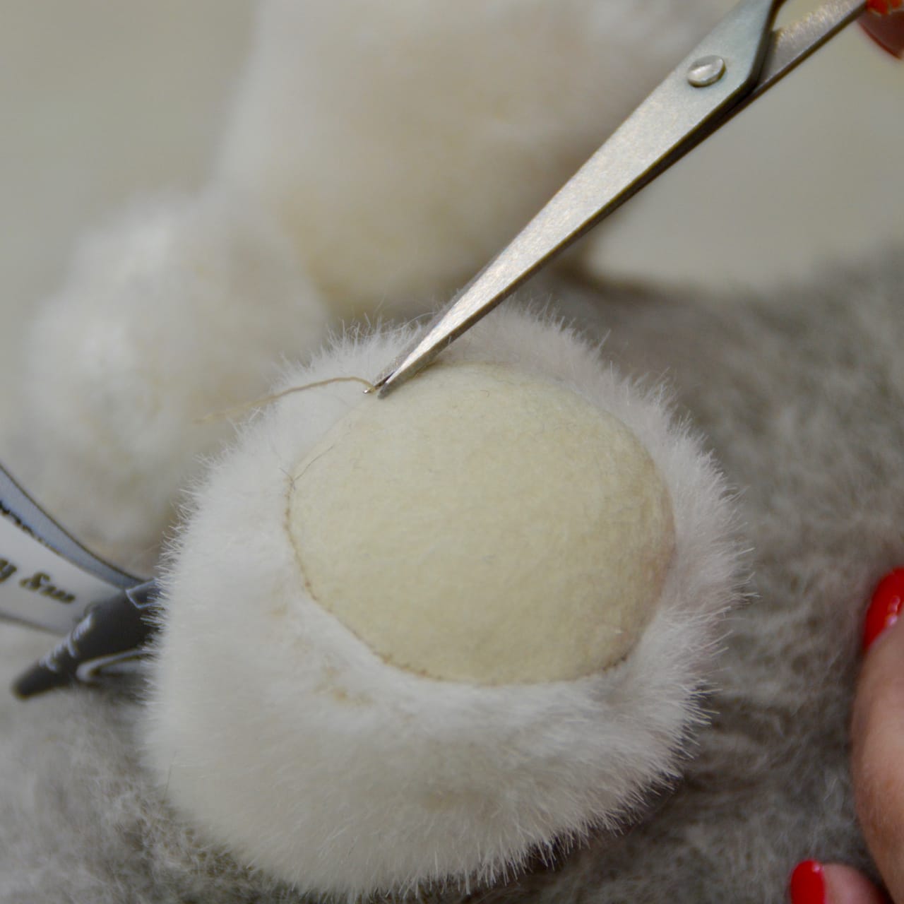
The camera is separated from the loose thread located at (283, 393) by 13.5 cm.
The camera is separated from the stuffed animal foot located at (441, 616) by 11.2 cm.
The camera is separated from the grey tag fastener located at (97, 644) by 17.2 cm.
